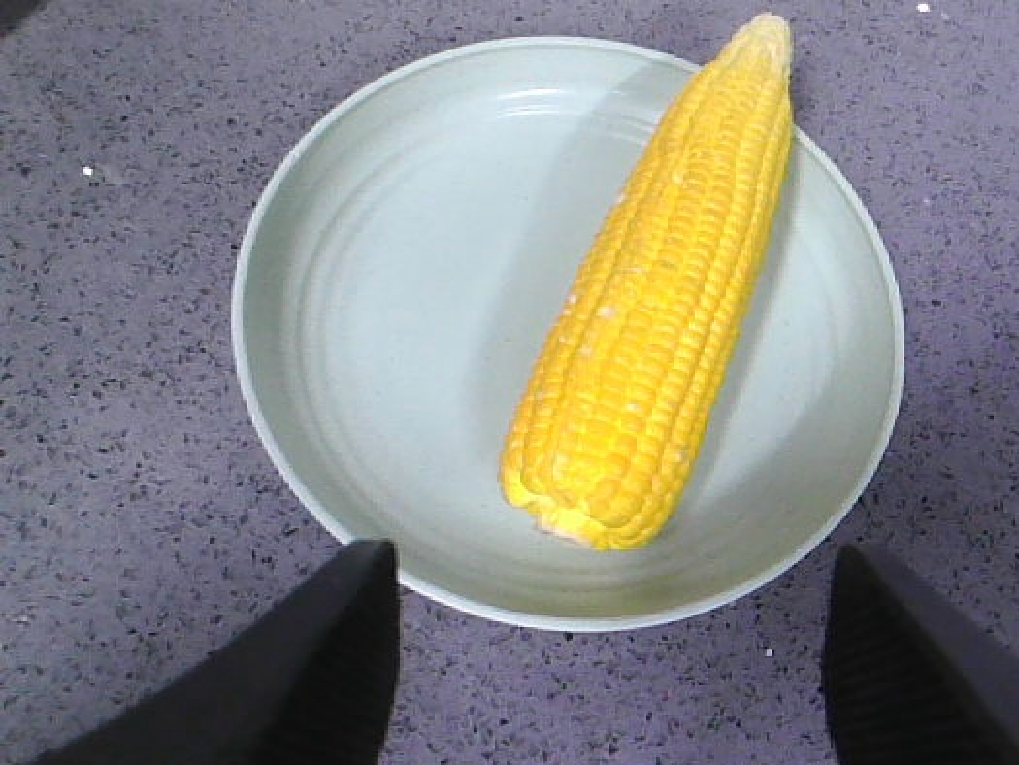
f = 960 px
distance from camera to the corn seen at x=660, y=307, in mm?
251 mm
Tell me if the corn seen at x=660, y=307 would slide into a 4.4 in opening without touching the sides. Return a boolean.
true
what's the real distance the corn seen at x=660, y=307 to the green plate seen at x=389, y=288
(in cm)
9.1 cm
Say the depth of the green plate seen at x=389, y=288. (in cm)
29.1 cm
